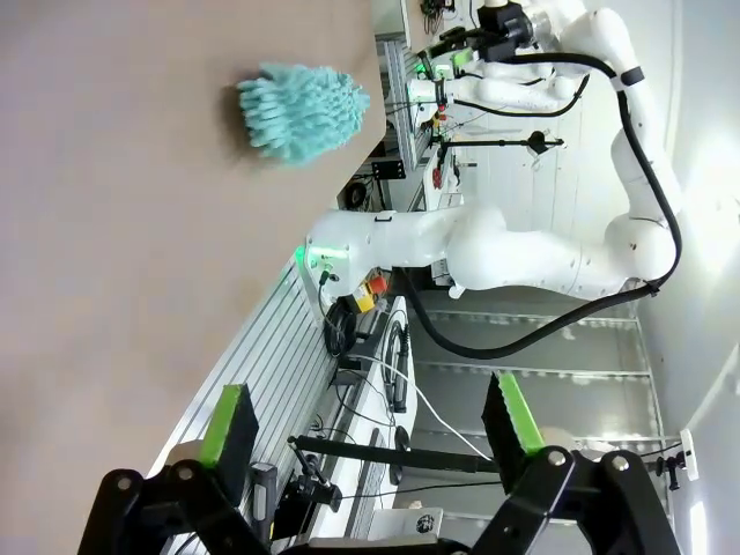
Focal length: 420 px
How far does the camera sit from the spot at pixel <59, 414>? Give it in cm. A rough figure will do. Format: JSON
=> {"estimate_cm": 21}
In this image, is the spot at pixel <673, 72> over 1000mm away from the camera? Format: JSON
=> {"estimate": true}
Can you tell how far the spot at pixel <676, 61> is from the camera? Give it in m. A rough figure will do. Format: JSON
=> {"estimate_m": 2.43}
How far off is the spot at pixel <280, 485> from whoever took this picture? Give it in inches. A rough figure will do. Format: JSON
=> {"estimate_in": 29}
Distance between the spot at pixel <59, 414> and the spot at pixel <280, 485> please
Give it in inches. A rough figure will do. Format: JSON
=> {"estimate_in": 24}
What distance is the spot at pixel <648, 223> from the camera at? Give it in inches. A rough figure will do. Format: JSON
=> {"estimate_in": 26}
